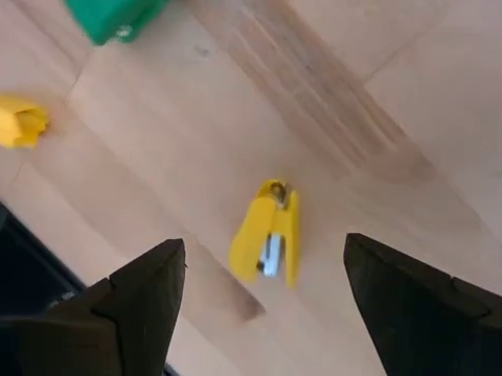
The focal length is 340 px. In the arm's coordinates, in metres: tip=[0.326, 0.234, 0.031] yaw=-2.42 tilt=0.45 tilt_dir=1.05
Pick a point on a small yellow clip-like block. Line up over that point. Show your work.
Small yellow clip-like block: at (3, 119)
Where the gripper would land: (277, 226)
Gap right in the image ≈ -0.126 m
Gap up in the image ≈ 0.025 m
Image right, in the arm's axes = (cos(yaw), sin(yaw)) = (cos(-2.42), sin(-2.42)) = (-0.751, -0.661)
Image up, in the arm's axes = (-sin(yaw), cos(yaw)) = (0.661, -0.751)
Move = gap right × image right + gap up × image up = -0.126 × (-0.751, -0.661) + 0.025 × (0.661, -0.751) = (0.111, 0.065) m
Target = tip + move = (0.326, 0.234) + (0.111, 0.065) = (0.437, 0.299) m
Distance to move = √(0.111² + 0.065²) = 0.129 m
Lined up before the move (within 0.02 m)? 0.129 ≥ 0.02, so no
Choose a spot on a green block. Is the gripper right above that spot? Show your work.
Green block: at (110, 19)
Where the gripper would land: (277, 226)
Gap right in the image ≈ -0.056 m
Gap up in the image ≈ 0.065 m
Image right, in the arm's axes = (cos(yaw), sin(yaw)) = (cos(-2.42), sin(-2.42)) = (-0.751, -0.661)
Image up, in the arm's axes = (-sin(yaw), cos(yaw)) = (0.661, -0.751)
Move = gap right × image right + gap up × image up = -0.056 × (-0.751, -0.661) + 0.065 × (0.661, -0.751) = (0.085, -0.012) m
Target = tip + move = (0.326, 0.234) + (0.085, -0.012) = (0.411, 0.222) m
Distance to move = √(0.085² + (-0.012)²) = 0.086 m
Lined up (within 0.02 m)? 0.086 ≥ 0.02, so no
